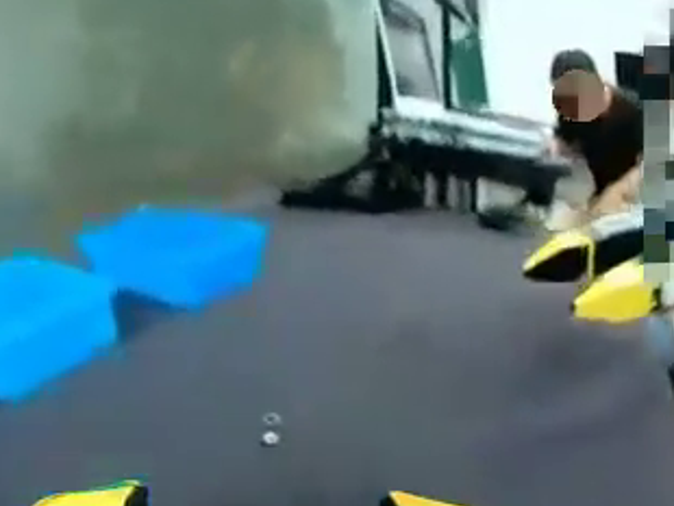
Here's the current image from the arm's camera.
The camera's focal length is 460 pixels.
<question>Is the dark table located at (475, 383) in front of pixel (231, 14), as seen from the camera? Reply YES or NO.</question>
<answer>YES</answer>
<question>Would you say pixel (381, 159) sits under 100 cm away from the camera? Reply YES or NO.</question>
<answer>YES</answer>
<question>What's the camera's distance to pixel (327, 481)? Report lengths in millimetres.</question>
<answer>around 203 mm</answer>
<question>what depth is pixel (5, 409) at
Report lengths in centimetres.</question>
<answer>around 22.7 cm</answer>
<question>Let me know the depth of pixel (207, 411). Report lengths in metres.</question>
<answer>around 0.250 m</answer>
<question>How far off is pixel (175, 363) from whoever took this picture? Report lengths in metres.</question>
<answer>around 0.297 m</answer>
